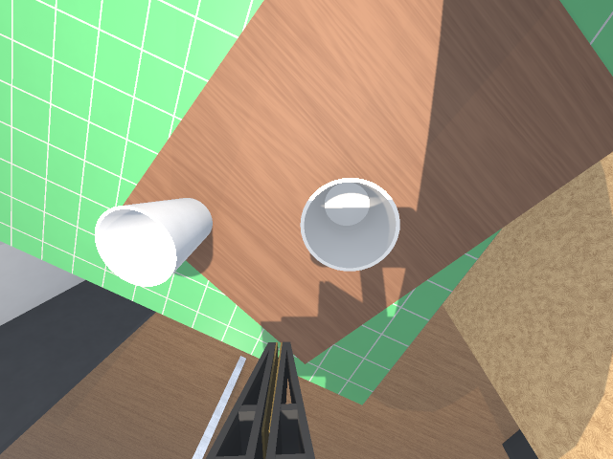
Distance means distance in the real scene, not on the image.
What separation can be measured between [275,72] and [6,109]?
32.4 centimetres

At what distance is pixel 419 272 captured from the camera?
294 millimetres

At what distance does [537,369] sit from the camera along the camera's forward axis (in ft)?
1.650

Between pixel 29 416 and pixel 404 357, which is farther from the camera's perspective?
pixel 404 357

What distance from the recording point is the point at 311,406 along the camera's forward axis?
1621 mm

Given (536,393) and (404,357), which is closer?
(536,393)

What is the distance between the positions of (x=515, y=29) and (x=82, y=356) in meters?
1.615

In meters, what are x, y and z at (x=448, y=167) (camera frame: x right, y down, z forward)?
(0.143, -0.062, 0.254)

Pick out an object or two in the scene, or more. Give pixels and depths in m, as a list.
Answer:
- cup [147, 242]: 0.275 m

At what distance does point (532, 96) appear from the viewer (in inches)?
8.93

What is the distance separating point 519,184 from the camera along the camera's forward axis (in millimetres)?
251

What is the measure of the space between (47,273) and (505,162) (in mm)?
1692

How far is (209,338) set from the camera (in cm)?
154.7

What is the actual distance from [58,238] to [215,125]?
0.282 m

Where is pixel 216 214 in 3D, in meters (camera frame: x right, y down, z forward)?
(-0.107, -0.018, 0.304)

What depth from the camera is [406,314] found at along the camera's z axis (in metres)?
0.315

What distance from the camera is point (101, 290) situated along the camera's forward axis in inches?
55.56

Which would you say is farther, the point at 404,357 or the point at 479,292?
the point at 404,357
